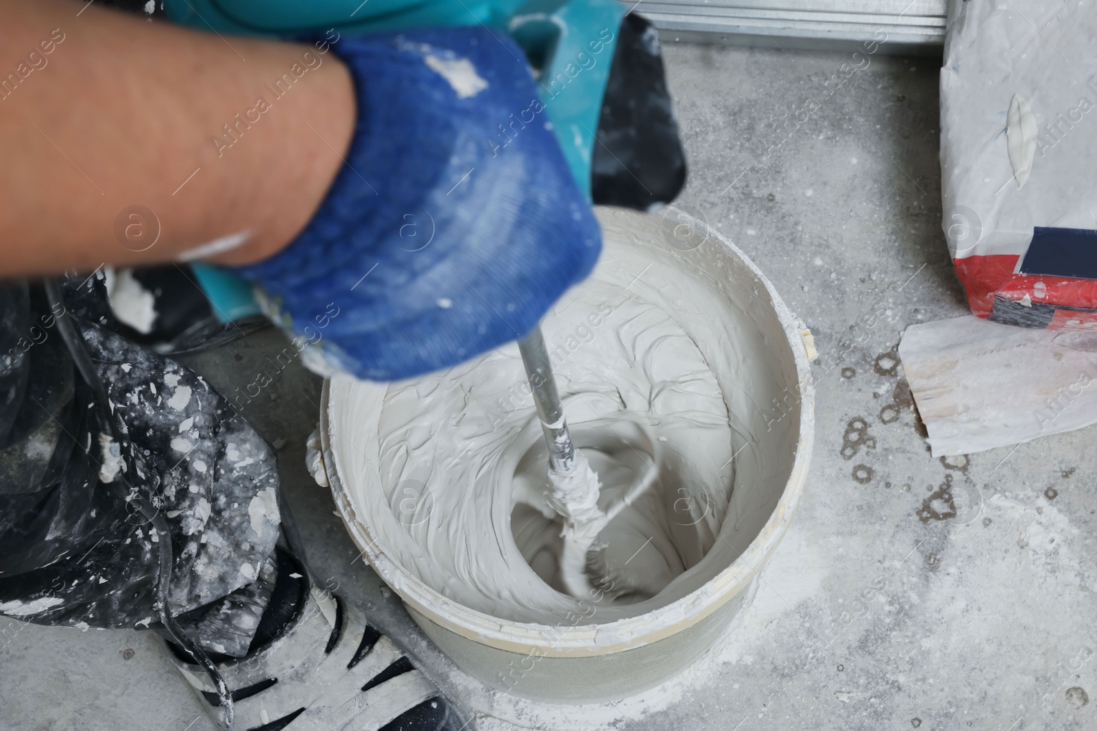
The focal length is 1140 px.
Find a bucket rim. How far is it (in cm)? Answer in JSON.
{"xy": [622, 627], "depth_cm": 64.5}
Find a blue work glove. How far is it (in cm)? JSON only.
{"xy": [436, 210], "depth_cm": 42.3}
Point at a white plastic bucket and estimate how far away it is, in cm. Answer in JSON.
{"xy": [742, 531], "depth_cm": 73.2}
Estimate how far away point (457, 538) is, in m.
0.789
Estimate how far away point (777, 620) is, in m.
0.911
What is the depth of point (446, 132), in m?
0.422
